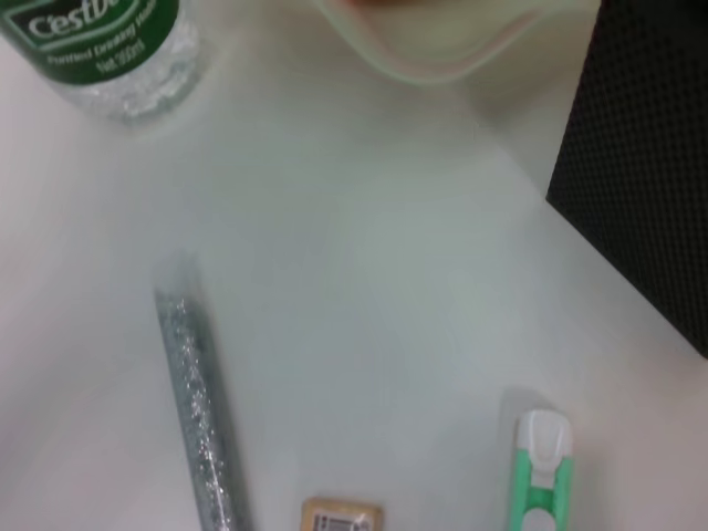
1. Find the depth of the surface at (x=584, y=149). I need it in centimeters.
17.8 centimeters
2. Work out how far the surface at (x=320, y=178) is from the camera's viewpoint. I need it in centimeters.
23.6 centimeters
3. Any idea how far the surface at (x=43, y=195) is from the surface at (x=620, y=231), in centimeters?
20.0 centimeters
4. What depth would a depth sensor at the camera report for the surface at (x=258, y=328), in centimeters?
22.1 centimeters
